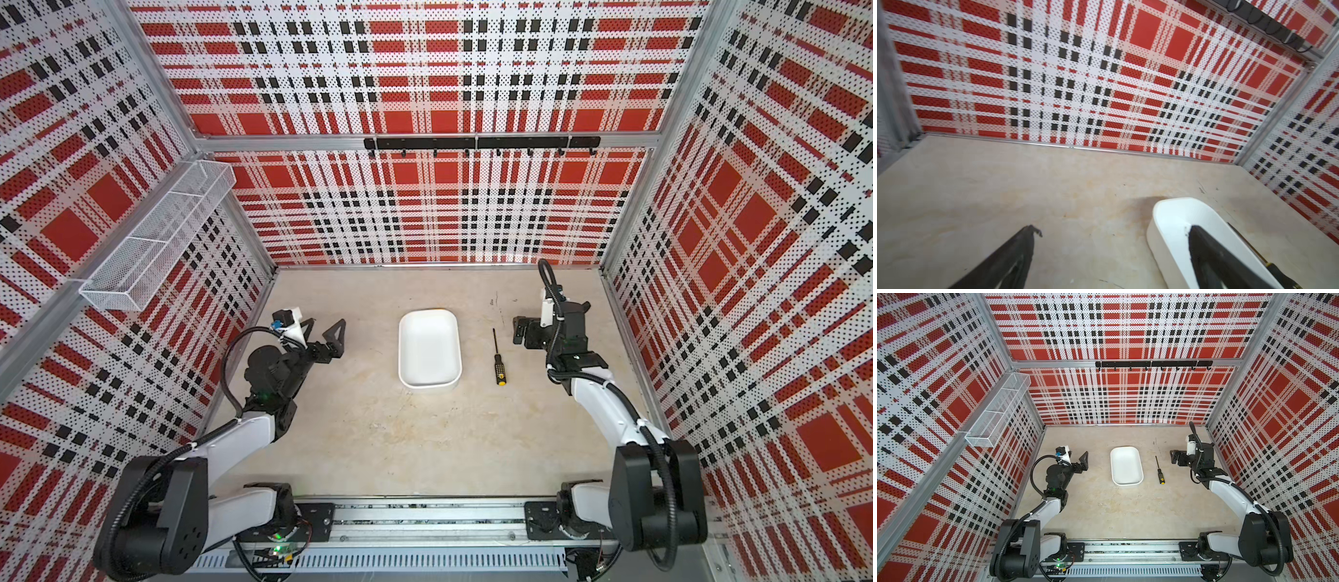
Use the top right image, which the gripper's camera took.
Query: Tell me how much farther the gripper must advance to line up with the bin at 1171,220. A rough figure will do.
Result: ~19 cm.
Query: Should the hand be moved left or right to match up with the bin at 1171,220?
Result: Right.
